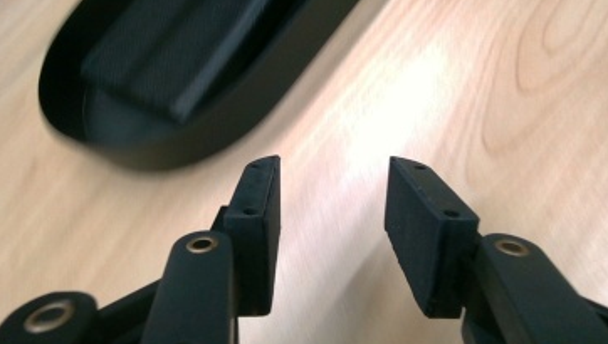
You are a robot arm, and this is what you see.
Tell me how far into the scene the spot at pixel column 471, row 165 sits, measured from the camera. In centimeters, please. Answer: Roughly 13.9 centimeters.
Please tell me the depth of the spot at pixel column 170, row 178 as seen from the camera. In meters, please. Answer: Close to 0.182 meters.
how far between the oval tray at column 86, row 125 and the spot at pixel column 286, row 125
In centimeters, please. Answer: 12.9 centimeters
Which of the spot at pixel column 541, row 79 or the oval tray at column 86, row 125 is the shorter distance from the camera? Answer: Going with the spot at pixel column 541, row 79.
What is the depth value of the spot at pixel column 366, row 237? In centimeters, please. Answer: I'd say 14.0 centimeters.
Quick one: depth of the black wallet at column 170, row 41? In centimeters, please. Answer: Looks like 19.3 centimeters.
